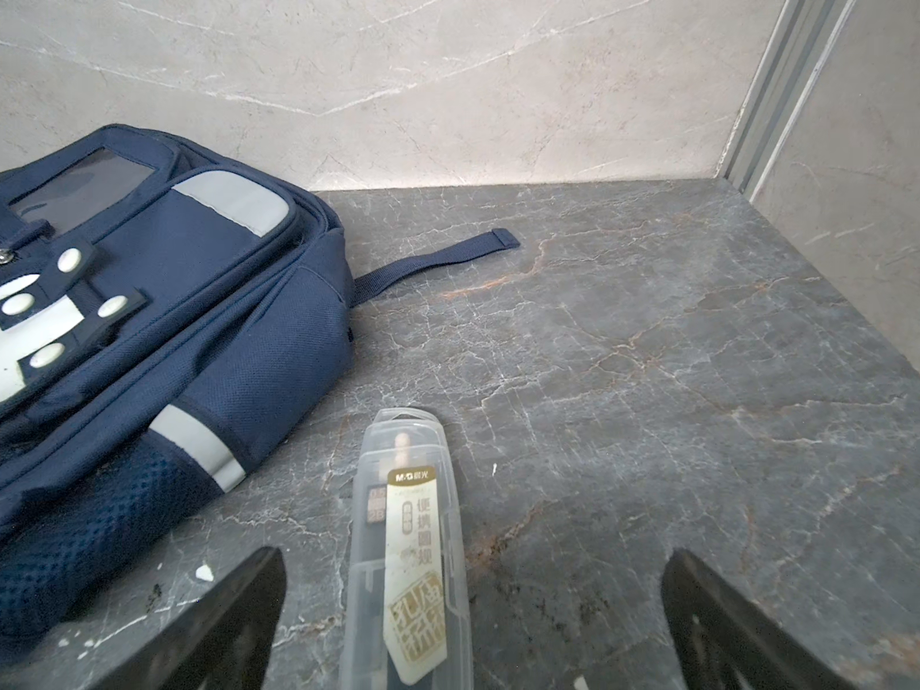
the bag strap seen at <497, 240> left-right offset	2.1 centimeters to the right
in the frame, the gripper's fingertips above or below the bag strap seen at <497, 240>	below
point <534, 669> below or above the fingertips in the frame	below
